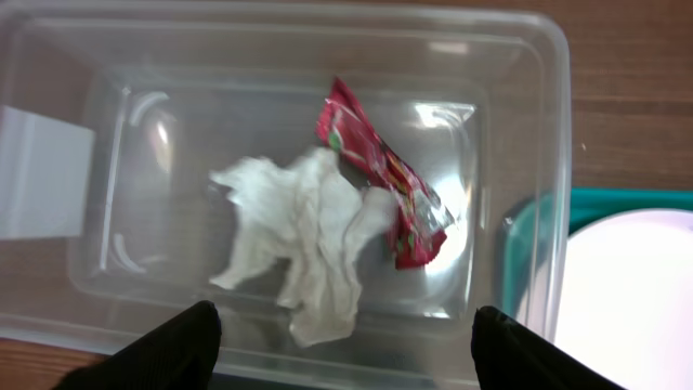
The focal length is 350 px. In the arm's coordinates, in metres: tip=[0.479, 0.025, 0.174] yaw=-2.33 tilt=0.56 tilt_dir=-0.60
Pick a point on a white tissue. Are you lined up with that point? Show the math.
White tissue: at (309, 222)
Going straight down, the gripper lands at: (369, 261)
Error right in the image ≈ -0.042 m
Error up in the image ≈ 0.029 m
Image right, in the arm's axes = (cos(yaw), sin(yaw)) = (cos(-2.33), sin(-2.33)) = (-0.688, -0.725)
Image up, in the arm's axes = (-sin(yaw), cos(yaw)) = (0.725, -0.688)
Move = error right * image right + error up * image up = -0.042 * (-0.688, -0.725) + 0.029 * (0.725, -0.688) = (0.050, 0.010) m
Target = tip + move = (0.479, 0.025) + (0.050, 0.010) = (0.529, 0.035) m
Length of the move = sqrt(0.050^2 + 0.010^2) = 0.051 m
Lined up (within 0.02 m)? 0.051 >= 0.02, so no
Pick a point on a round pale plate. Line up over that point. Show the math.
Round pale plate: at (624, 329)
Going straight down, the gripper lands at: (369, 261)
Error right in the image ≈ 0.179 m
Error up in the image ≈ -0.045 m
Image right, in the arm's axes = (cos(yaw), sin(yaw)) = (cos(-2.33), sin(-2.33)) = (-0.688, -0.725)
Image up, in the arm's axes = (-sin(yaw), cos(yaw)) = (0.725, -0.688)
Move = error right * image right + error up * image up = 0.179 * (-0.688, -0.725) + (-0.045) * (0.725, -0.688) = (-0.156, -0.099) m
Target = tip + move = (0.479, 0.025) + (-0.156, -0.099) = (0.323, -0.074) m
Length of the move = sqrt((-0.156)^2 + (-0.099)^2) = 0.185 m
Lined up to begin with (within 0.02 m)? 0.185 >= 0.02, so no
